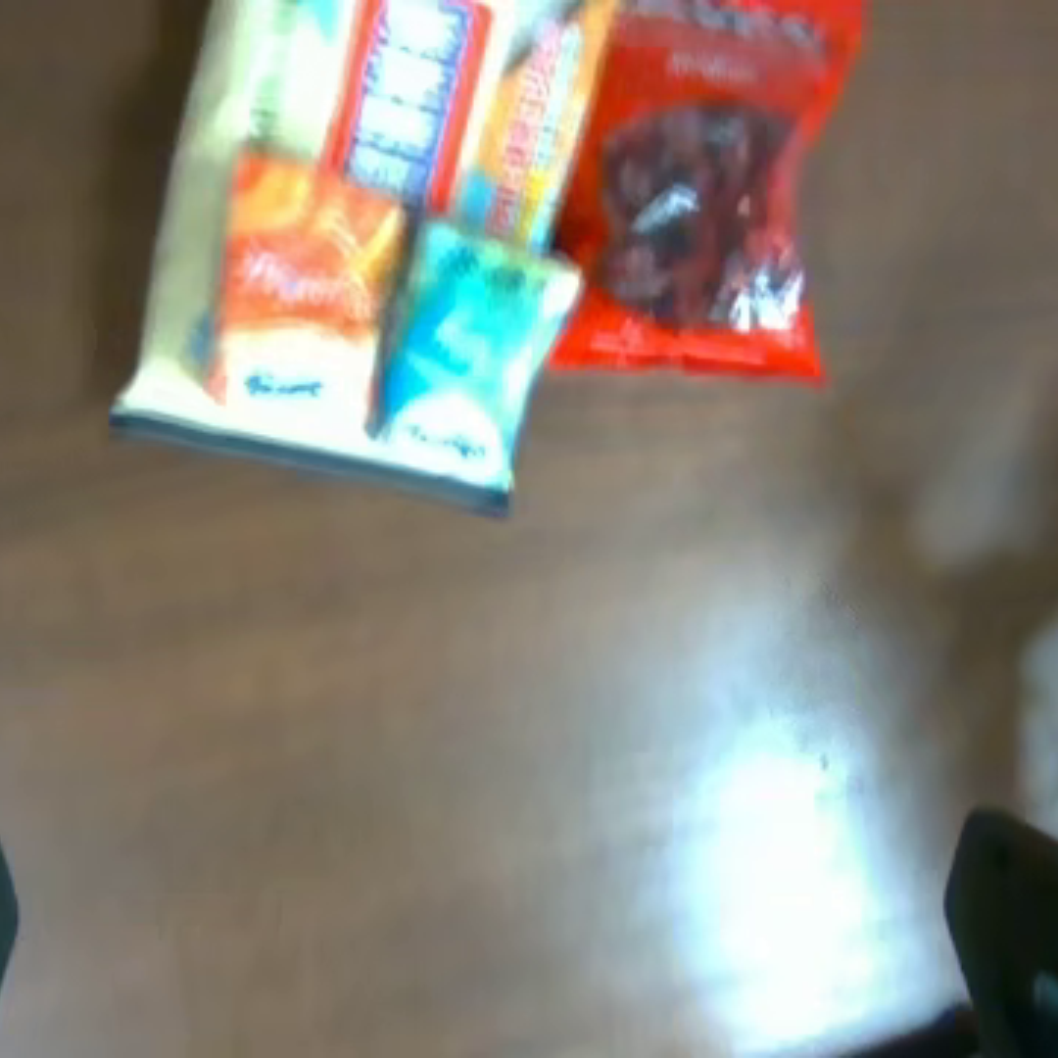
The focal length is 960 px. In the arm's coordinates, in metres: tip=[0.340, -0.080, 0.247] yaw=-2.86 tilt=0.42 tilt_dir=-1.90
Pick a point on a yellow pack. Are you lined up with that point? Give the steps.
Yellow pack: at (354, 248)
Where the gripper would land: (302, 543)
Offset right in the image ≈ 0.013 m
Offset up in the image ≈ 0.096 m
Image right, in the arm's axes = (cos(yaw), sin(yaw)) = (cos(-2.86), sin(-2.86)) = (-0.961, -0.278)
Image up, in the arm's axes = (-sin(yaw), cos(yaw)) = (0.278, -0.961)
Move = offset right × image right + offset up × image up = 0.013 × (-0.961, -0.278) + 0.096 × (0.278, -0.961) = (0.014, -0.096) m
Goal = tip + move = (0.340, -0.080) + (0.014, -0.096) = (0.354, -0.176) m
Length of the move = √(0.014² + (-0.096)²) = 0.097 m
Lined up (within 0.02 m)? 0.097 ≥ 0.02, so no
